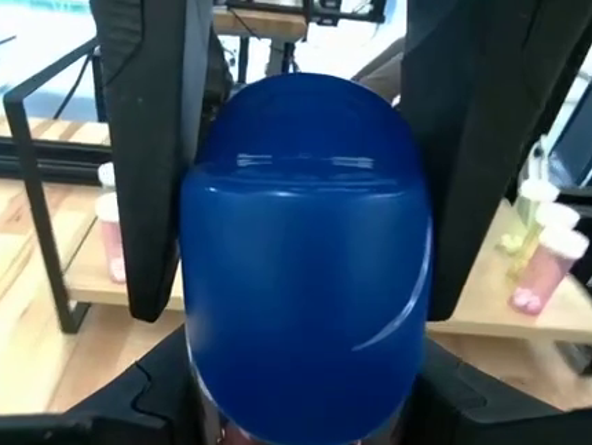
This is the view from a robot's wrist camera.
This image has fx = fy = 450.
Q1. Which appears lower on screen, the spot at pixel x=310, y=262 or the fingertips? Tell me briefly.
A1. The fingertips are lower in the photo.

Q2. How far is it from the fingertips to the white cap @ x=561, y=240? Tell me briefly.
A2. Close to 27.9cm.

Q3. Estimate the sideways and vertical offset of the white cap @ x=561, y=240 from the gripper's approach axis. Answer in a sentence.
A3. You'd move 20.5cm right and 3.9cm down.

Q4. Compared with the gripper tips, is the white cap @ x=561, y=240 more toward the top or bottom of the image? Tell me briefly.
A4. The white cap @ x=561, y=240 is nearer the top of the image than the gripper tips.

